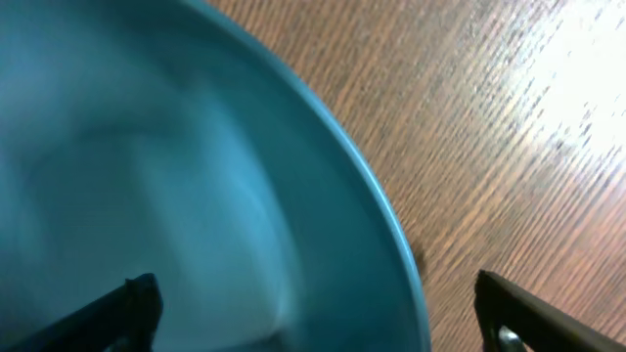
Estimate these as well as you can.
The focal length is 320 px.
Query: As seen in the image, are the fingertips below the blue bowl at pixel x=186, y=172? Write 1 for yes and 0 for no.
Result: 1
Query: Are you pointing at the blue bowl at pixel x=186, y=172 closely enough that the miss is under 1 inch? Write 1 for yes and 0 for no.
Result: 0
